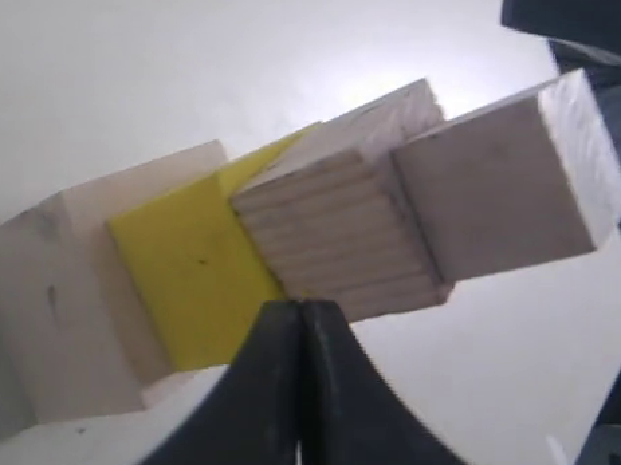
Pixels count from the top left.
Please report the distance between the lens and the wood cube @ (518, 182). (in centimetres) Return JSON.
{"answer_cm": 15.8}
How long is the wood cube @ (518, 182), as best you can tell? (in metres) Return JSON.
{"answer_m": 0.056}
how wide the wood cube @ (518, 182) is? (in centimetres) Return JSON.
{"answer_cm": 4.0}
